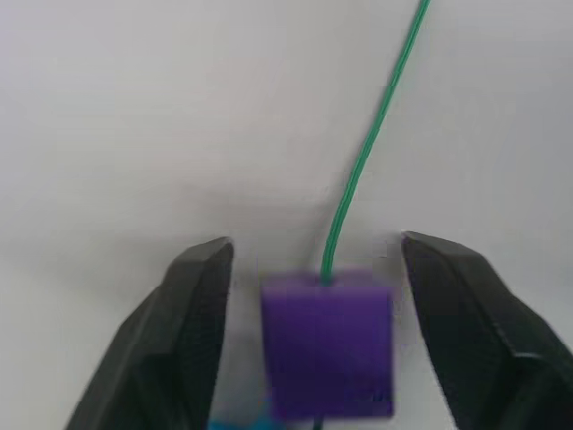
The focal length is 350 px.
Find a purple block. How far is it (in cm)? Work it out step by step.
Location: (327, 335)
Edge pixels: (264, 348), (390, 343)
Apparent size = sqrt((390 - 264)^2 + (348 - 343)^2) = 126 px
Physical size ≈ 2.8 cm
Distance from the camera = focal length * physical size / apparent size = 350 * 2.8 / 126 = 7.8 cm
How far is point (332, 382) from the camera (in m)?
0.08
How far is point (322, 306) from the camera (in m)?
0.07
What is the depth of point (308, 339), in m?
0.08
